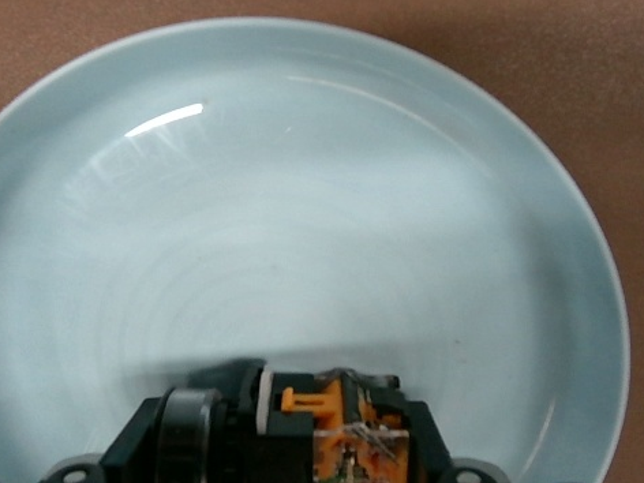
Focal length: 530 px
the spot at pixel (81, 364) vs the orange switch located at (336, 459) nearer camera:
orange switch located at (336, 459)
